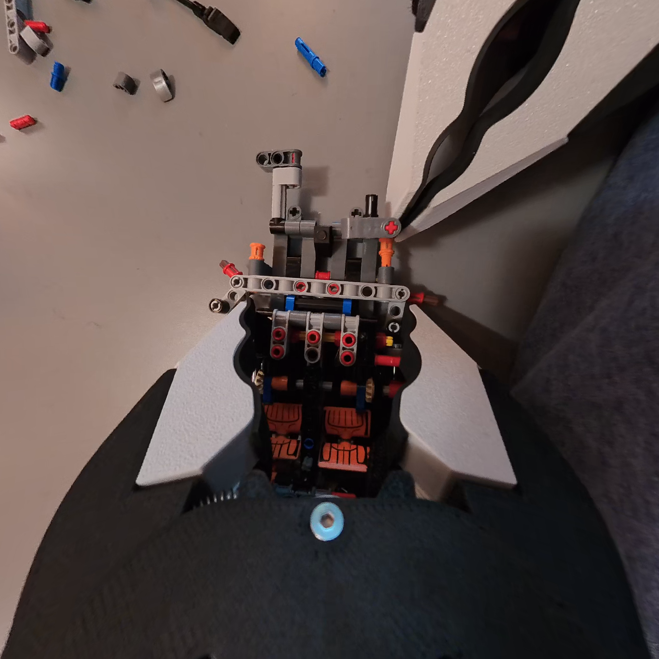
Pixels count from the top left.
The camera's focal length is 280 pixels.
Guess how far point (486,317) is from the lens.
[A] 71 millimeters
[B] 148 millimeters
B
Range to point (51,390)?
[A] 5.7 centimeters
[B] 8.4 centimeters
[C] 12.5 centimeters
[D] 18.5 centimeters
D
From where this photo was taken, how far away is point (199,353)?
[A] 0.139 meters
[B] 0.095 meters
B
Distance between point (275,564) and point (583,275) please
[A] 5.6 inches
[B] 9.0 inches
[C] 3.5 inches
A
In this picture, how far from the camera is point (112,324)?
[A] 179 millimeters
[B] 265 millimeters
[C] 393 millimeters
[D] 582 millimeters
A
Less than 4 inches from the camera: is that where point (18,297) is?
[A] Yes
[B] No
B
